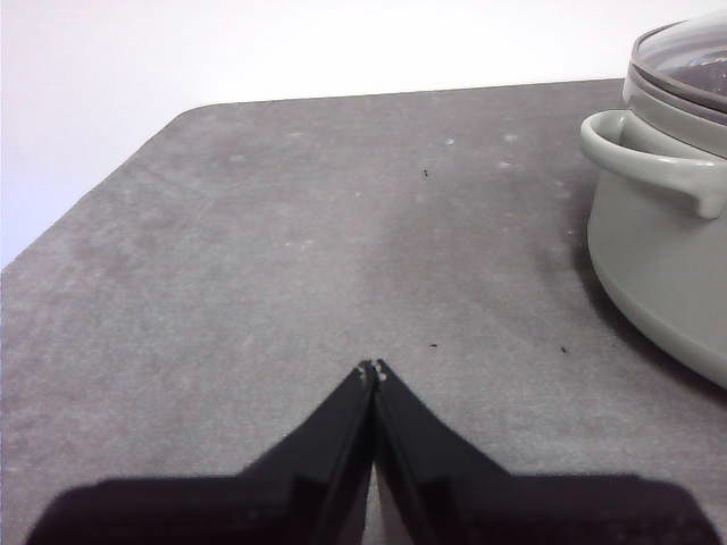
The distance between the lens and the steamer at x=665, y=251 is 0.246m.
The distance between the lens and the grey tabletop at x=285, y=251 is 0.411m.
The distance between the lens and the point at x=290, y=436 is 0.091m.
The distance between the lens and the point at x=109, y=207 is 0.509m.
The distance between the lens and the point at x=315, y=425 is 0.094m.
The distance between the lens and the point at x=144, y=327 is 0.345m.
